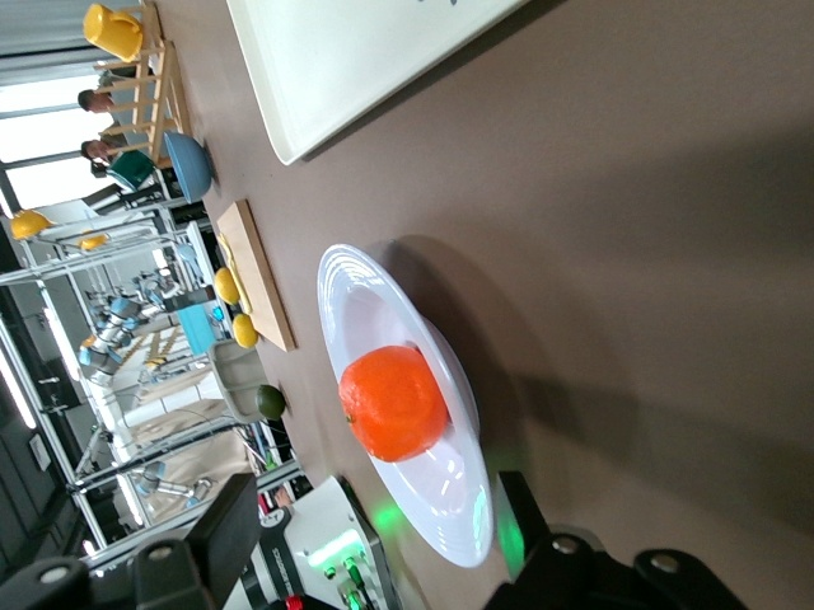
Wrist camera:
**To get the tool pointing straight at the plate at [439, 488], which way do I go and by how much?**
3.2 cm to the right; 8.5 cm down

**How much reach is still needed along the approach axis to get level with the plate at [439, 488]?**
16.5 cm

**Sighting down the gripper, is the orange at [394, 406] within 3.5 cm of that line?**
Yep

